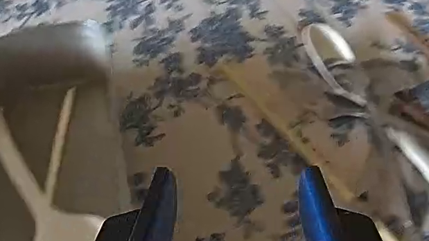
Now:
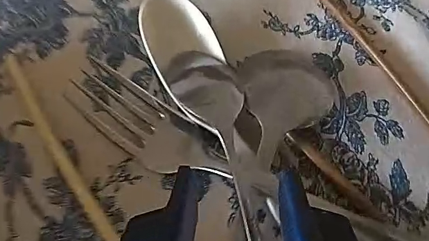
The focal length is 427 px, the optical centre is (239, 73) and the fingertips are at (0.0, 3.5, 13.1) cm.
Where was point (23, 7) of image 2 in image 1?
[218, 35]
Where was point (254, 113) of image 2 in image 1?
[374, 88]
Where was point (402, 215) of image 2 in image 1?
out of view
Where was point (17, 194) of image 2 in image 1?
[239, 132]
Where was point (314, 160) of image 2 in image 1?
[410, 111]
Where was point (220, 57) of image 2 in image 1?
[352, 59]
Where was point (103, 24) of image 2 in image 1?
[275, 45]
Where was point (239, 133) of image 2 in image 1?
[368, 97]
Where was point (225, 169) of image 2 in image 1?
[365, 115]
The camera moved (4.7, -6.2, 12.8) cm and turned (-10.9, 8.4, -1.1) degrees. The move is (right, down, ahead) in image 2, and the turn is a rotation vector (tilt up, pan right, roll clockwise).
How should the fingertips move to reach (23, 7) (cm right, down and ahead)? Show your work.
Match in image 1: (218, 35)
Lens distortion: too large to triangulate
Depth: about 19.8 cm
Right of the camera: about -11.1 cm
Down from the camera: about -3.4 cm
From the fingertips = (right, down, depth) - fingertips = (-11.1, -3.4, 19.8) - (0.0, 3.5, 13.1) = (-11.1, -6.9, 6.7) cm
Would closing now pinch that exact spot? no
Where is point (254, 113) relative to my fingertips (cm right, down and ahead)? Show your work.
Match in image 1: (374, 88)
Lens distortion: small
Without the rotation = (374, 88) rotated by (10.9, -8.4, 1.1) degrees = (309, 9)
Parallax in y = 9 - 113 = -104 px
Pixels from centre = 9 - 73 = -64 px
Depth = (focal length * move down - pixels from centre * move ahead) / parallax = (427 * (-6.2) - (-64) * 12.8) / (-104) = (-2647.4 - (-819.2)) / (-104) = -1828.2 / (-104) = 17.6 cm
Right of the camera = (x - centre x) * depth / focal length = (254 - 239) * 17.6 / 427 = 0.6 cm
Down from the camera = (y - centre y) * depth / focal length = (113 - 73) * 17.6 / 427 = 1.6 cm
From the fingertips = (right, down, depth) - fingertips = (0.6, 1.6, 17.6) - (0.0, 3.5, 13.1) = (0.6, -1.9, 4.5) cm
Would closing now pinch that exact spot? no
